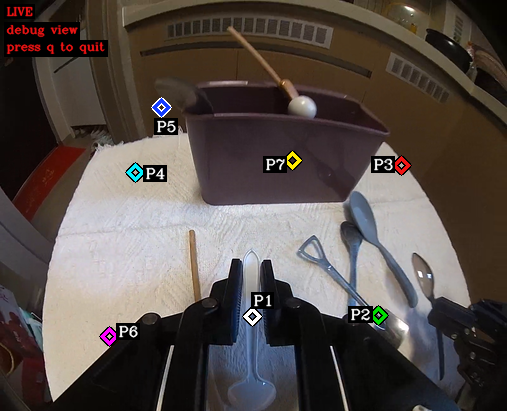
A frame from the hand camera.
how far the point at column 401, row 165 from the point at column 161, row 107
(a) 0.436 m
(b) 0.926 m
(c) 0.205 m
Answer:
b
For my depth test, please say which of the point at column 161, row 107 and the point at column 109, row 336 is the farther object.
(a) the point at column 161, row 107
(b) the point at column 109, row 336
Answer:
a
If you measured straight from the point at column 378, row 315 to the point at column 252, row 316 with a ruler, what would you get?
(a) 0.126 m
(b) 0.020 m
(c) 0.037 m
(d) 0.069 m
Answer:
a
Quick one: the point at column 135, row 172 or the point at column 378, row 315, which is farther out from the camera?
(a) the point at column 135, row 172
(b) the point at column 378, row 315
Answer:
a
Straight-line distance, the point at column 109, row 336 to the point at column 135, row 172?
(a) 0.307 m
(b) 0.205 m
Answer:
b
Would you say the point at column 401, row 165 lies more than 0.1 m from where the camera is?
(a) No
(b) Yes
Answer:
b
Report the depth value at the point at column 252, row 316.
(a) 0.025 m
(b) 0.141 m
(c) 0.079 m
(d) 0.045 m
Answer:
b
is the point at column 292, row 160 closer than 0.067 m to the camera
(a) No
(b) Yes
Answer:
a
